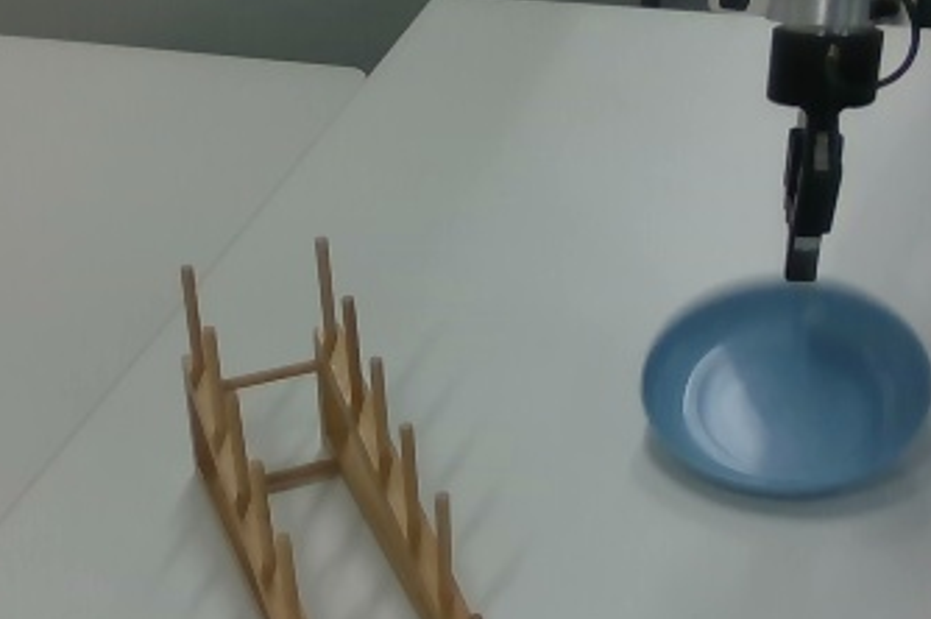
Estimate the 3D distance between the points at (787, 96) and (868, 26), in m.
0.07
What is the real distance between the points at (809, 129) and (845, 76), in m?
0.04
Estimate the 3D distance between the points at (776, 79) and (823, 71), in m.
0.04
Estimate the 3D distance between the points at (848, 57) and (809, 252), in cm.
14.1
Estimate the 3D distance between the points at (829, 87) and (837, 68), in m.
0.01
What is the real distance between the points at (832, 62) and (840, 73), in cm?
1.0
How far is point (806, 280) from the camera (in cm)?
123.6
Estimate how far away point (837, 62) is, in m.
1.16
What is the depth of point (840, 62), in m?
1.16
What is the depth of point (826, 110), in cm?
116.9
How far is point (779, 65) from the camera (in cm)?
118.3
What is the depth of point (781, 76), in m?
1.18
